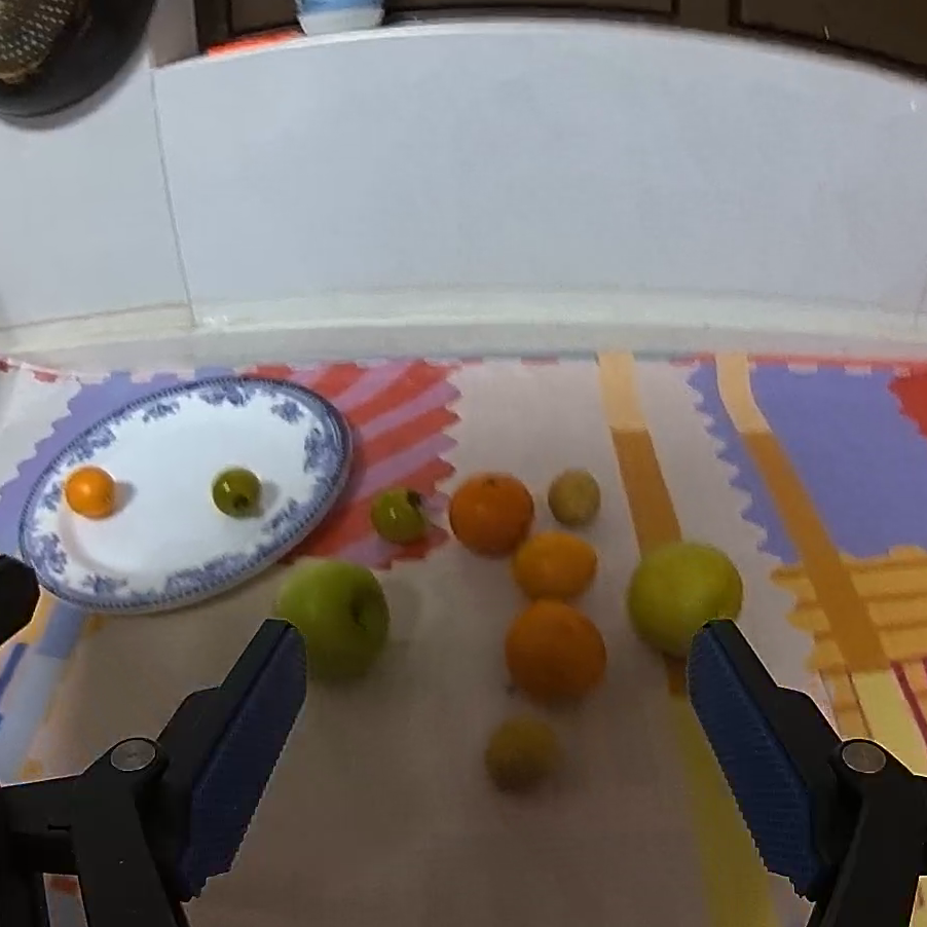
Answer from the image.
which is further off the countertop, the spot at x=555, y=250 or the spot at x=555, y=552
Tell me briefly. The one that's higher is the spot at x=555, y=250.
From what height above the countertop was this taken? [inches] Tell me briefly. The lens's height over the countertop is 8.9 inches.
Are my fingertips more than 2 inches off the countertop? yes
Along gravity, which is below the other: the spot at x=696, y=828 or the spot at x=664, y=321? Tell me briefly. The one that's lower is the spot at x=696, y=828.
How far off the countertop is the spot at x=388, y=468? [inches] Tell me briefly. The spot at x=388, y=468 is 0.0 inches above the countertop.
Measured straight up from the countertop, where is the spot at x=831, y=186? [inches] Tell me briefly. Measured up from the countertop, the spot at x=831, y=186 is at 5.9 inches.
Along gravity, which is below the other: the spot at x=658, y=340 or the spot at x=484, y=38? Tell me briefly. Of the spot at x=658, y=340 and the spot at x=484, y=38, the spot at x=658, y=340 is lower.
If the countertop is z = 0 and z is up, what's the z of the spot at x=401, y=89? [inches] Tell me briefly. Measured up from the countertop, the spot at x=401, y=89 is at 7.9 inches.
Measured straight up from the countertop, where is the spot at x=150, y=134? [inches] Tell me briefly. The spot at x=150, y=134 is 7.7 inches above the countertop.
